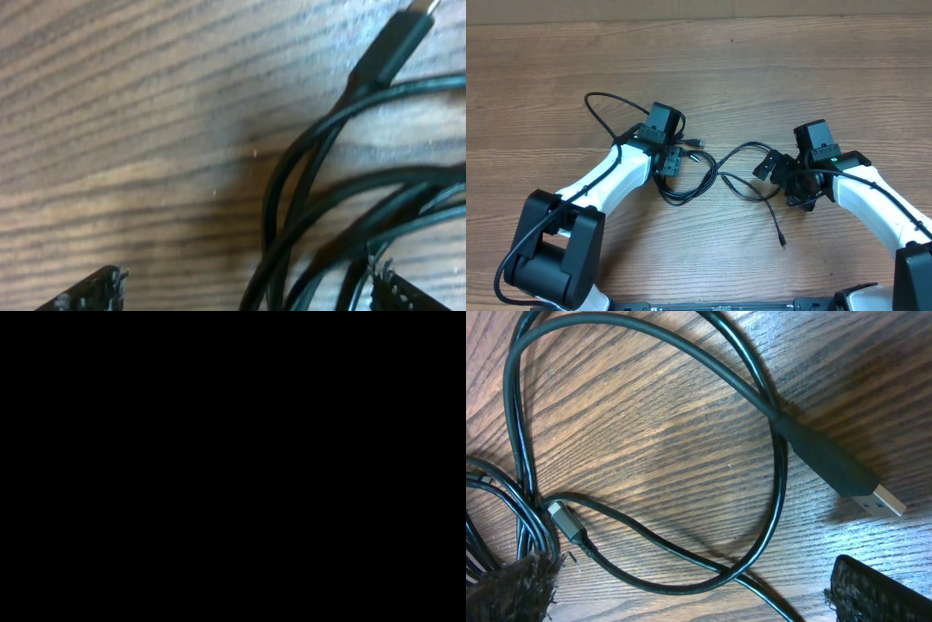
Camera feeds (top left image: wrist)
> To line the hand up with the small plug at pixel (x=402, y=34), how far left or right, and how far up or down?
Shift 4.6 cm to the right and 6.1 cm up.
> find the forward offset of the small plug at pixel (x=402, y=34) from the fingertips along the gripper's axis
About 4.0 cm.
